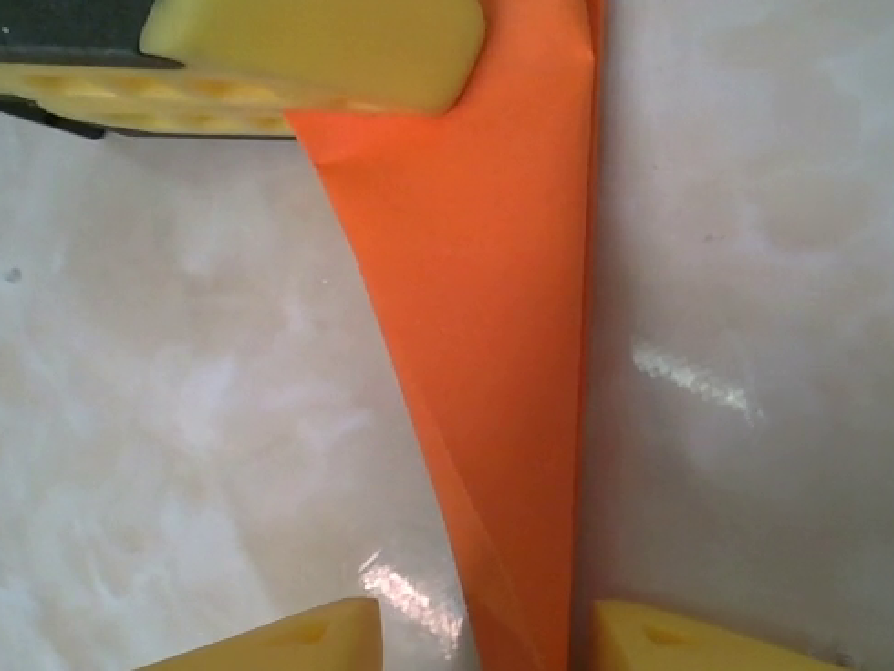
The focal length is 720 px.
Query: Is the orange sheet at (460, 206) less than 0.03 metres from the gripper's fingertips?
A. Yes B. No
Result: B. No
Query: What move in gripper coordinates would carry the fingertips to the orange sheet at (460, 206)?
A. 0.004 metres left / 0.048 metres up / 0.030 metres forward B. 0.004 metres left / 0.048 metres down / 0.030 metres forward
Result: A. 0.004 metres left / 0.048 metres up / 0.030 metres forward
